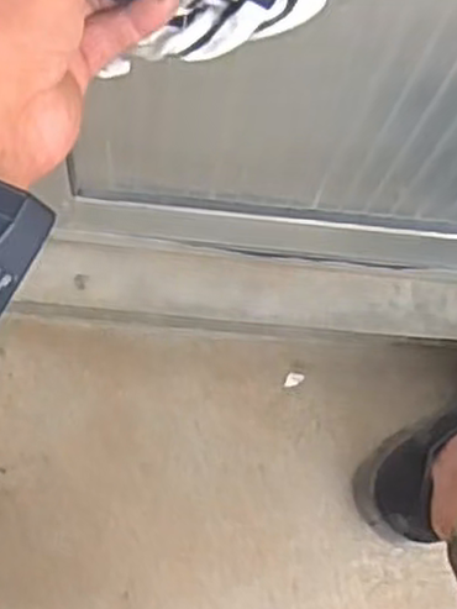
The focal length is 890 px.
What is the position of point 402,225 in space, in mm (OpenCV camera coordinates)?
(142, -65, 770)

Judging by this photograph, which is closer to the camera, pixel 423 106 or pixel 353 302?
pixel 423 106

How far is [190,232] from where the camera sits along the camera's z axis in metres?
0.802

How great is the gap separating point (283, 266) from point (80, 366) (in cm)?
22.0

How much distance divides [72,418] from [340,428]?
0.848 ft

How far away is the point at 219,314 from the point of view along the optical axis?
834mm

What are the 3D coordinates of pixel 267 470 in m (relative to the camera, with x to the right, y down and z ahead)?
(0.036, 0.158, 0.850)

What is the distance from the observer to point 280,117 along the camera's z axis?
62.1 centimetres

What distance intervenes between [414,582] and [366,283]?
27.8cm

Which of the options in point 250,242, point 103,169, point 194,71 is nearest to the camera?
point 194,71

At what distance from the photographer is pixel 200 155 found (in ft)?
2.240

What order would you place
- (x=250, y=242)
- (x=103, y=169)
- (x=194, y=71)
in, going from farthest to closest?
(x=250, y=242)
(x=103, y=169)
(x=194, y=71)

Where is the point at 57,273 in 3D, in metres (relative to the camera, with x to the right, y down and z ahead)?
(-0.162, -0.029, 0.824)

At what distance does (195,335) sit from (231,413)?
0.277 ft

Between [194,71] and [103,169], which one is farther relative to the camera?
[103,169]

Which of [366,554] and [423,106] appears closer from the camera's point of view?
[423,106]

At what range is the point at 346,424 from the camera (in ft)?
2.857

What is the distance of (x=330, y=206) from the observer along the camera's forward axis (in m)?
0.754

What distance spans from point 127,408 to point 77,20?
53.8 cm

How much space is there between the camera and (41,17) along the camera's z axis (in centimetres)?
34.0

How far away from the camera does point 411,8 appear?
508mm

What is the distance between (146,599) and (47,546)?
0.104m

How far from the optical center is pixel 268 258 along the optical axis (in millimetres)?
856
